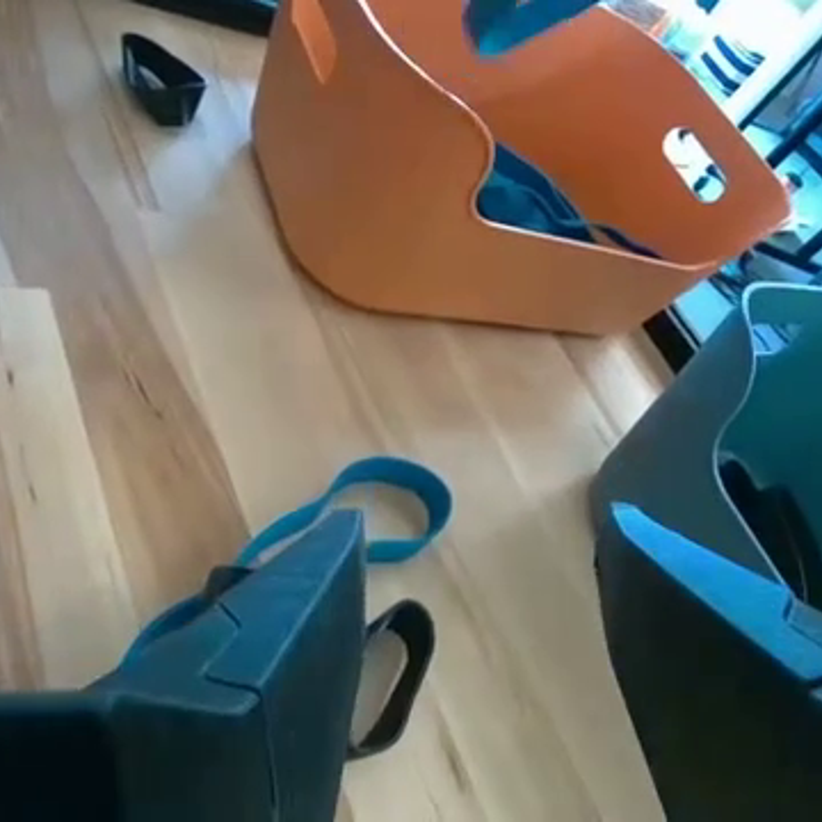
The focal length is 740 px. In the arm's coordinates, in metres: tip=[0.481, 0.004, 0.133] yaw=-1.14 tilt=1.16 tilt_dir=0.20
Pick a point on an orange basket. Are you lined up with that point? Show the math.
Orange basket: pixel (384, 106)
Where the gripper would land, going straight down: (217, 789)
Gap right in the picture ≈ -0.006 m, ignoring height (the point only appears right of the landing spot because of the viewpoint)
Gap up in the picture ≈ 0.205 m
Picture right, in the arm's axes = (cos(yaw), sin(yaw)) = (cos(-1.14), sin(-1.14)) = (0.418, -0.909)
Picture up, in the arm's axes = (-sin(yaw), cos(yaw)) = (0.909, 0.418)
Move = gap right · picture right + gap up · picture up = -0.006 · (0.418, -0.909) + 0.205 · (0.909, 0.418) = (0.184, 0.091) m
Goal = tip + move = (0.481, 0.004) + (0.184, 0.091) = (0.665, 0.095) m
Length of the move = √(0.184² + 0.091²) = 0.205 m
Lined up (within 0.02 m)? 0.205 ≥ 0.02, so no
